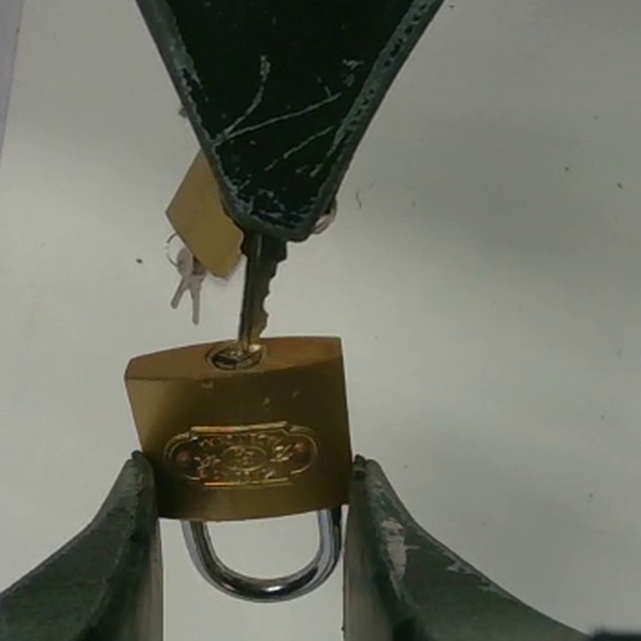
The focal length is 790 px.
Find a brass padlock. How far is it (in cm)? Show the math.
Position in the image: (240, 416)
Edges: (140, 440), (348, 420)
Size in the image = √((348 − 140)² + (440 − 420)²) = 209 px
Physical size ≈ 3.5 cm
Distance from the camera = focal length × physical size / size in the image = 790 × 3.5 / 209 = 13.2 cm
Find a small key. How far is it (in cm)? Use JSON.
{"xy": [193, 271], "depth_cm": 50.8}
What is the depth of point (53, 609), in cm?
8.0
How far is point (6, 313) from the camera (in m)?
0.679
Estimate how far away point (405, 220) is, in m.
0.405
